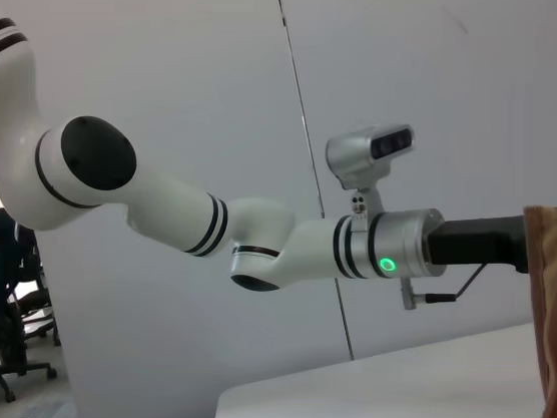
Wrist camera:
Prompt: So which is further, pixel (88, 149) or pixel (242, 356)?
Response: pixel (242, 356)

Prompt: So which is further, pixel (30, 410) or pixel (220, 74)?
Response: pixel (30, 410)

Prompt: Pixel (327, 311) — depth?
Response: 86.1 cm

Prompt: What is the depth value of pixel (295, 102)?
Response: 83.2 cm

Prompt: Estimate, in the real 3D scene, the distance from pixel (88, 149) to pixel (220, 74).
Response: 40.9 cm

